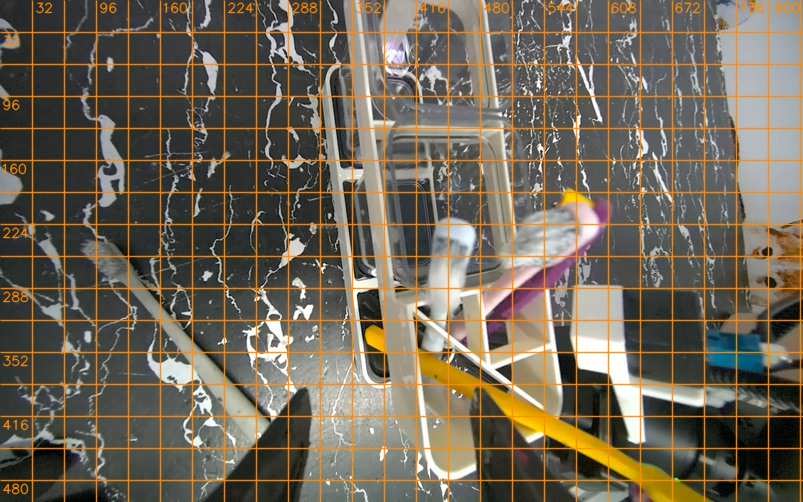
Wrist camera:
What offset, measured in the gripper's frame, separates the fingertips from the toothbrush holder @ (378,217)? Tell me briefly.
Should be 0.7 cm left, 4.0 cm up and 5.9 cm forward.
